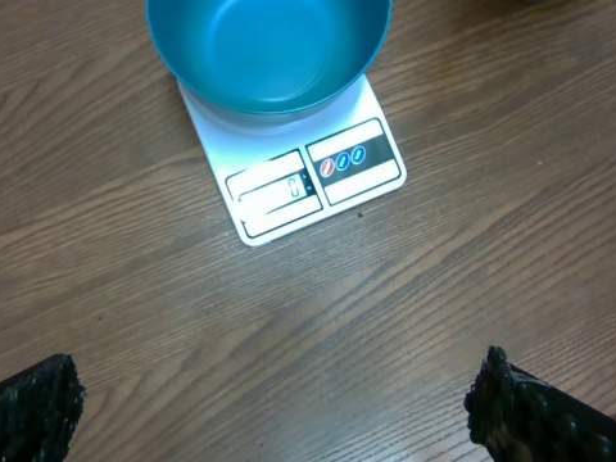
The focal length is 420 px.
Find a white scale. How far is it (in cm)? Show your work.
Location: (302, 167)
Endpoints: (212, 169), (377, 103)
Size in the image = sqrt((377 - 212)**2 + (169 - 103)**2) = 178 px
Physical size ~ 15.1 cm
Depth = focal length * physical size / size in the image = 420 * 15.1 / 178 = 35.6 cm
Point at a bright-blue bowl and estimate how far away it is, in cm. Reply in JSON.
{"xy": [267, 55], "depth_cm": 34.2}
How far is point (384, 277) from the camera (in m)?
0.359
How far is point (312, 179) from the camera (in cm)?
35.0
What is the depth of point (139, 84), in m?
0.379
